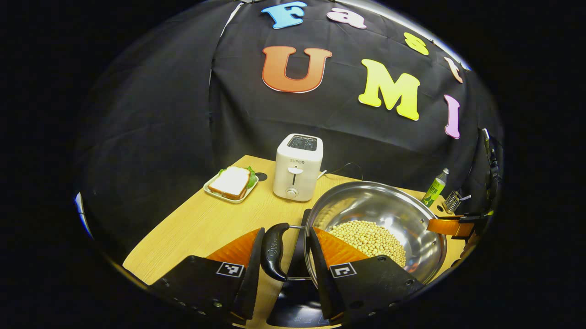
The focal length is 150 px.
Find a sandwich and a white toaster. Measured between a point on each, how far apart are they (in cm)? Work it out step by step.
Sandwich: at (230, 184), depth ≈ 37.3 cm
White toaster: at (300, 151), depth ≈ 36.1 cm
Offset in the image plane ≈ 21.1 cm
Depth offset = 37.3 - 36.1 = 1.2 cm
Total distance = √(offset in the image plane² + depth offset²) = √(21.1² + 1.2²) = 21.1 cm
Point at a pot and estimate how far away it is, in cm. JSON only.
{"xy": [369, 201], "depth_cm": 25.0}
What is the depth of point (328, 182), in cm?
52.0
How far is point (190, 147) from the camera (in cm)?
53.7
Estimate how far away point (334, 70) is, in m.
0.48
